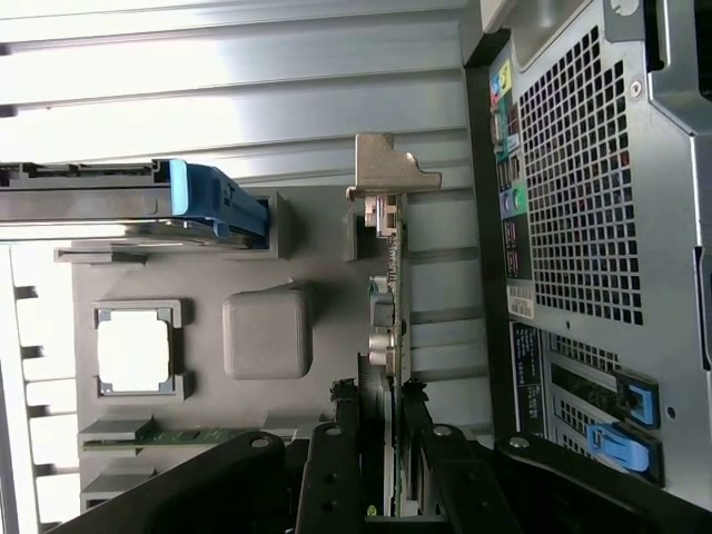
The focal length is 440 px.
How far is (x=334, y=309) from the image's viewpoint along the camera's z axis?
28.6 cm

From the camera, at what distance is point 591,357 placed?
18.9 centimetres

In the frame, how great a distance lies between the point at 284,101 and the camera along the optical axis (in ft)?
0.942

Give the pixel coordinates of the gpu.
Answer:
(391,333)

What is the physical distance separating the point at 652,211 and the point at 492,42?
15.2 cm

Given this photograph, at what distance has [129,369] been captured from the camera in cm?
26.9

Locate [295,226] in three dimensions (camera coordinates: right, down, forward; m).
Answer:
(-0.039, -0.030, 0.285)

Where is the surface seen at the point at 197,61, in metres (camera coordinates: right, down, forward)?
(-0.104, -0.139, 0.287)

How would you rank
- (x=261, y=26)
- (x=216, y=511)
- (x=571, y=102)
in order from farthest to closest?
(x=261, y=26) → (x=571, y=102) → (x=216, y=511)

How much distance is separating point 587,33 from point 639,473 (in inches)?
6.41

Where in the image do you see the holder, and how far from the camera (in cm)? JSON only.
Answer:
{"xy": [316, 278], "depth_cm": 28.6}

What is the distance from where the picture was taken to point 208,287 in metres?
0.285

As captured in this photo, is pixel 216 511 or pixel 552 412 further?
pixel 552 412

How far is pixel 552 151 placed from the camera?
0.200 metres

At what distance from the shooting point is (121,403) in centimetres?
27.2

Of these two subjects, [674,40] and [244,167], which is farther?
[244,167]

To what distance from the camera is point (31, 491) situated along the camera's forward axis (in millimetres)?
292

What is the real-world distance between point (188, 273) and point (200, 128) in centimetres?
9.6

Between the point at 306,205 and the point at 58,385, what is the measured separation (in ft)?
0.675
